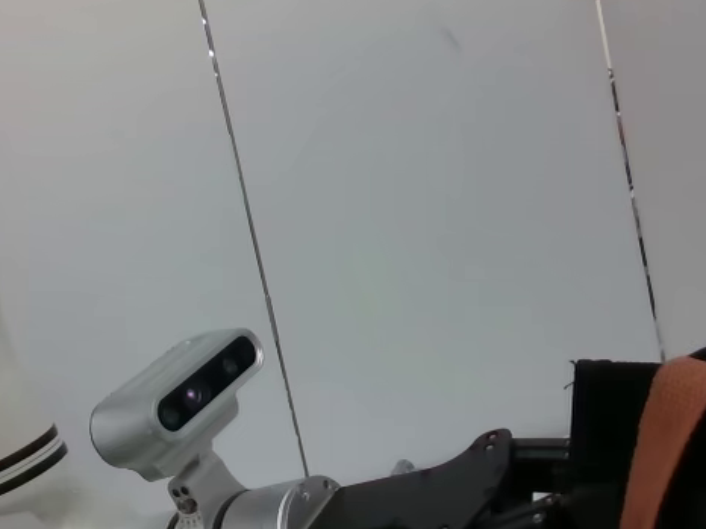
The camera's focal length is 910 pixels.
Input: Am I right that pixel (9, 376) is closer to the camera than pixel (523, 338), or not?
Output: Yes
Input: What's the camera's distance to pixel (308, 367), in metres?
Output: 0.914
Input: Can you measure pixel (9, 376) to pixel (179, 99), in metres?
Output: 0.419
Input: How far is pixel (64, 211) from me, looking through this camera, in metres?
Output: 0.872
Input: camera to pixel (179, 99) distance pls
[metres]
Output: 0.883
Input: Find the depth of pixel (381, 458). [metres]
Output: 0.934
